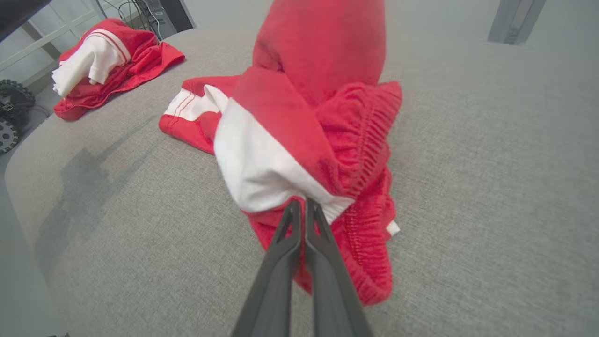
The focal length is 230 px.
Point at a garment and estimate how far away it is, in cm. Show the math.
Pixel: (117, 57)
Edge pixels: (54, 88), (154, 35)
Span in pixels = √((154 − 54)² + (88 − 35)²) = 113 px
True span ≈ 16.9 cm
Depth = focal length × true span / span in pixels = 230 × 16.9 / 113 = 34.4 cm
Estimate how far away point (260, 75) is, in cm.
11.1
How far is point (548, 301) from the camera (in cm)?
10.1
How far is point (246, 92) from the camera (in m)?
0.113
